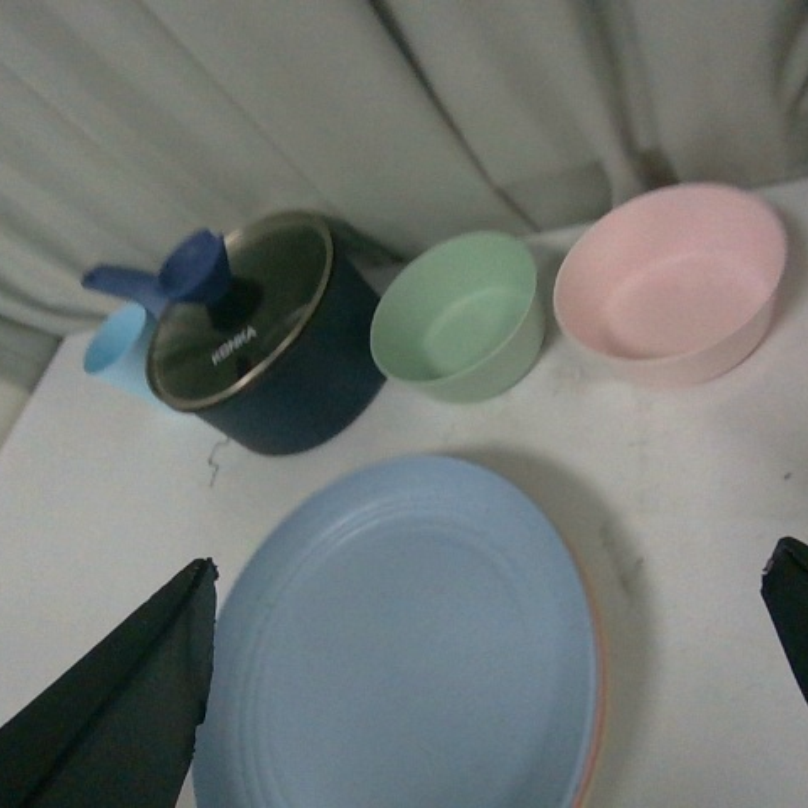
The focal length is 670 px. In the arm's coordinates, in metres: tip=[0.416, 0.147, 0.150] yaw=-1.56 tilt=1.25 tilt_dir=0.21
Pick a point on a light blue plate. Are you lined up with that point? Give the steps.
Light blue plate: pixel (404, 660)
Where the gripper would land, going straight down: (731, 793)
Offset right in the image ≈ -0.142 m
Offset up in the image ≈ 0.072 m
Image right, in the arm's axes = (cos(yaw), sin(yaw)) = (cos(-1.56), sin(-1.56)) = (0.011, -1.000)
Image up, in the arm's axes = (-sin(yaw), cos(yaw)) = (1.000, 0.011)
Move = offset right × image right + offset up × image up = -0.142 × (0.011, -1.000) + 0.072 × (1.000, 0.011) = (0.070, 0.143) m
New position = tip + move = (0.416, 0.147) + (0.070, 0.143) = (0.486, 0.290) m
Length of the move = √(0.070² + 0.143²) = 0.159 m
Lined up (within 0.02 m)? 0.159 ≥ 0.02, so no
